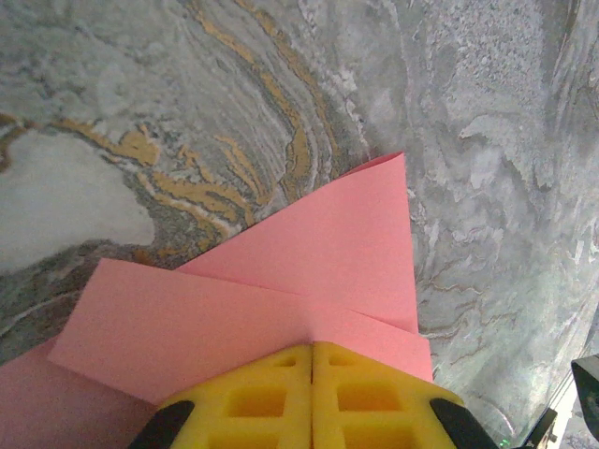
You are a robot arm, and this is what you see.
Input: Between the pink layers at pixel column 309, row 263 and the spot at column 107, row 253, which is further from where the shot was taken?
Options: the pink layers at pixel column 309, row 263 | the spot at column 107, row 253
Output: the pink layers at pixel column 309, row 263
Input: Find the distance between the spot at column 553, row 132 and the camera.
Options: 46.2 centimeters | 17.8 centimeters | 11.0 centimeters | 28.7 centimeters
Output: 17.8 centimeters
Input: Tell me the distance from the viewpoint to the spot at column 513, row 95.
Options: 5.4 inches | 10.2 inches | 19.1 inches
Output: 5.4 inches
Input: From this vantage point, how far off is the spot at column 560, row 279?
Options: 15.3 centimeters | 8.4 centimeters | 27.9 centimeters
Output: 27.9 centimeters
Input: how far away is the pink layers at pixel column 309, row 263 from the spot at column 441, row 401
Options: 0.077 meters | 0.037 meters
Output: 0.037 meters
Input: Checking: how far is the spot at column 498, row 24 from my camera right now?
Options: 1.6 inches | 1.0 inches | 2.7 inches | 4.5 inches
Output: 4.5 inches
